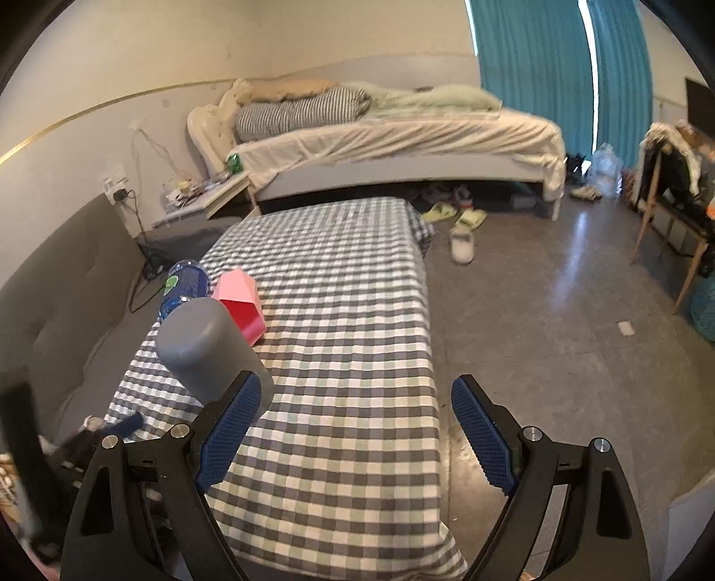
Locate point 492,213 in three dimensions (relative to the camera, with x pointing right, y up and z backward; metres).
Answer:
(0.816, 0.523, -1.469)

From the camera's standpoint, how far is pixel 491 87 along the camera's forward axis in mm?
1939

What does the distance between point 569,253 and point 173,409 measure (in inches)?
62.99

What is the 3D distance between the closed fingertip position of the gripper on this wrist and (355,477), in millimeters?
102

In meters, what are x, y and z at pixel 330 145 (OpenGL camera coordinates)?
(-0.147, 0.834, -1.320)

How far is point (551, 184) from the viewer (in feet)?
3.808

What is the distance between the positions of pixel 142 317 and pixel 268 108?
1.479 metres

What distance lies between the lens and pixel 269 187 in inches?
57.99

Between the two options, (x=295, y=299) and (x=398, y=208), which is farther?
(x=398, y=208)

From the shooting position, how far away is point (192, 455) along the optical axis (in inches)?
2.37

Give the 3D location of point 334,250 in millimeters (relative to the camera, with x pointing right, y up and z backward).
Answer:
(-34, 76, -414)

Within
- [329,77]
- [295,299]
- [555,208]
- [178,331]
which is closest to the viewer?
[178,331]

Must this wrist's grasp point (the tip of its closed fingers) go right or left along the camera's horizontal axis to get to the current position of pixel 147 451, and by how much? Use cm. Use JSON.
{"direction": "left", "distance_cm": 6.5}

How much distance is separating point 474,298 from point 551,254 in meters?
0.573

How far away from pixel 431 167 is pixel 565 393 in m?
1.212

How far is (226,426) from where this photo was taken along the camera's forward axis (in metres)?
0.078

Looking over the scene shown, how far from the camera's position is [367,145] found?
50.75 inches

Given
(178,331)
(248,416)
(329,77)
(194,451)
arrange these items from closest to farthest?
(194,451)
(248,416)
(178,331)
(329,77)

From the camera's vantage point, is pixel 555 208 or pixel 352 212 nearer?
pixel 352 212

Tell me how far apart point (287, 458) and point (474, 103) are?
6.972 ft

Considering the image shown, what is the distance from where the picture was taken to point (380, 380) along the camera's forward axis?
9.20 inches

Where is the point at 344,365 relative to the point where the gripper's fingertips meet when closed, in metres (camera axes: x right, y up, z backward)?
(-0.013, -0.024, -0.123)

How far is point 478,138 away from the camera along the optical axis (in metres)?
1.138

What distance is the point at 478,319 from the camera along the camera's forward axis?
0.919 m

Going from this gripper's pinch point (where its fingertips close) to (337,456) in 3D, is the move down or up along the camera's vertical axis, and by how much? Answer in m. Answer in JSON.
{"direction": "down", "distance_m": 0.082}

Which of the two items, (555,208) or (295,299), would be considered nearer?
(295,299)

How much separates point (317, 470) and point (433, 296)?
941mm
